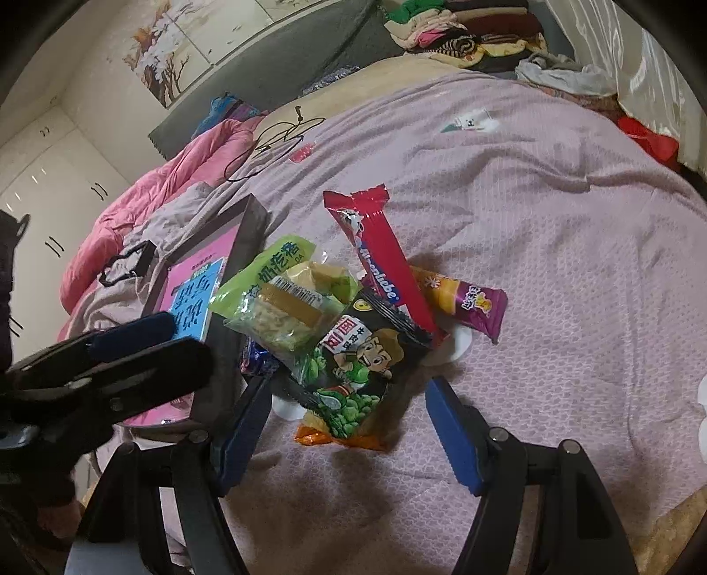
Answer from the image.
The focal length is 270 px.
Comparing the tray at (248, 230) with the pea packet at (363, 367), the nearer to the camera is the pea packet.
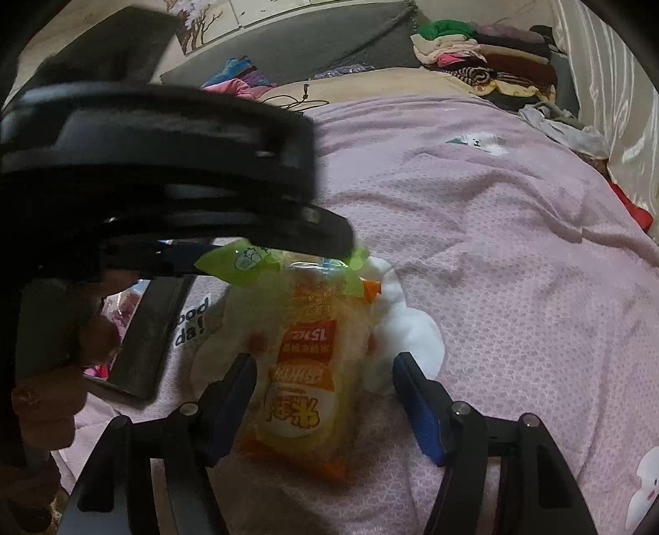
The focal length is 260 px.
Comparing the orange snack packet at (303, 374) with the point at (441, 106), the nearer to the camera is the orange snack packet at (303, 374).
